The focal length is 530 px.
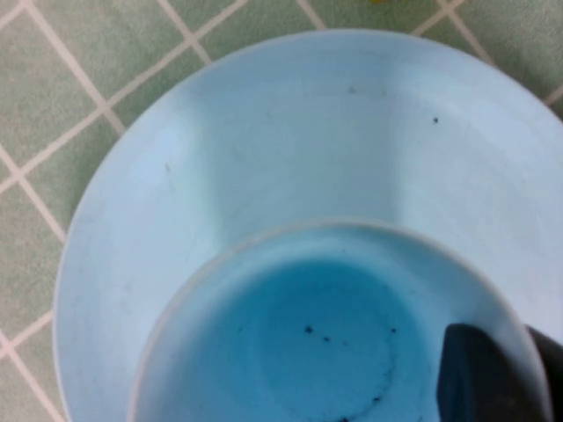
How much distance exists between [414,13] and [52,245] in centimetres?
16.8

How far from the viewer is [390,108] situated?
0.198 m

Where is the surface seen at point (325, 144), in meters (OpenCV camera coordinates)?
(0.019, -0.027, 0.200)

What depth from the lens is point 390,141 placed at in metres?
0.198

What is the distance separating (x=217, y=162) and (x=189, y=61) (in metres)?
0.044

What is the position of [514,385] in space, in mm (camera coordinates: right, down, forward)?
(39, 28, 87)

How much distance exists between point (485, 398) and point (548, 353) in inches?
0.90

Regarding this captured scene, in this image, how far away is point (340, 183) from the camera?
19.9 centimetres

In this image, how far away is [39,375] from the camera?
210 millimetres

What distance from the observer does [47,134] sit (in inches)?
8.38

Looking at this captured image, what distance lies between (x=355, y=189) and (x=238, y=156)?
46 mm

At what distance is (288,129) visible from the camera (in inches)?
7.88

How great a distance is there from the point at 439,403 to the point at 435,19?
0.493 ft

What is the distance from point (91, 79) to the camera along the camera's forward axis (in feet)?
0.698

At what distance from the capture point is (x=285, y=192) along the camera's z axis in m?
0.200

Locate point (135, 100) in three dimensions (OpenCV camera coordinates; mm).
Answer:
(-55, -46, 211)

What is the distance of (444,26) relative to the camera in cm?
20.8

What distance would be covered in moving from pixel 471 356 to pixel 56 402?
17.1cm
